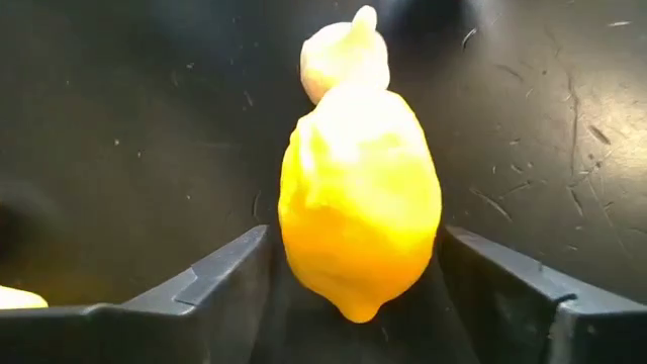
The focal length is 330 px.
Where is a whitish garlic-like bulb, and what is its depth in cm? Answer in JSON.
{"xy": [345, 51], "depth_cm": 11.9}
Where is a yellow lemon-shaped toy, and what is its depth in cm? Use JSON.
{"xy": [360, 228], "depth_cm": 8.0}
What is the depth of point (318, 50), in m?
0.12
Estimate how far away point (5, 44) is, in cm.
13.9
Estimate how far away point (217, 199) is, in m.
0.12
